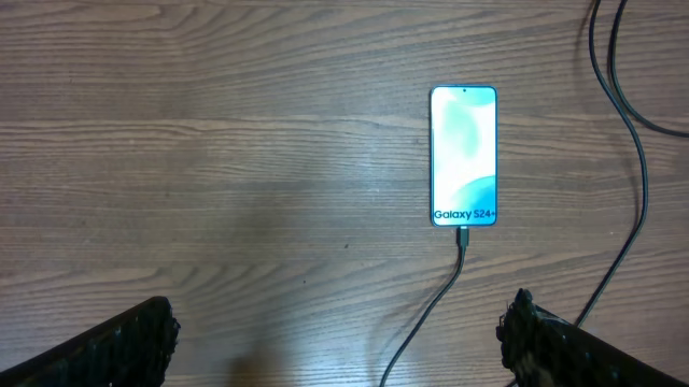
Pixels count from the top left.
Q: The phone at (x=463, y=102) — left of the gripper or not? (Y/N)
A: N.
